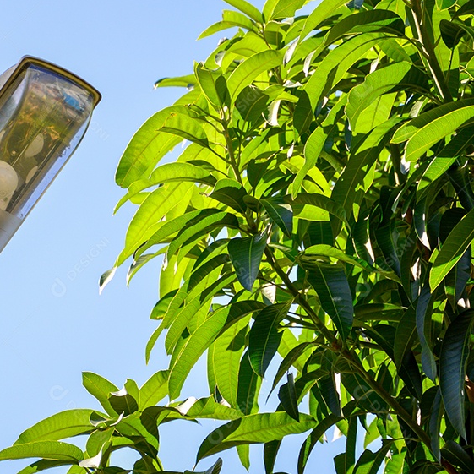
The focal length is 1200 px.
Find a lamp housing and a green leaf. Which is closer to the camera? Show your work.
Lamp housing: pixel (6, 157), depth: about 287.0 cm
Green leaf: pixel (455, 368), depth: about 208.8 cm
Compare the depths: 208.8 < 287.0
Closer to the camera: green leaf
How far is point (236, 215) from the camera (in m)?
2.282
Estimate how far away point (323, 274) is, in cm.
217.1
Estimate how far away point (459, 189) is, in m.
2.227
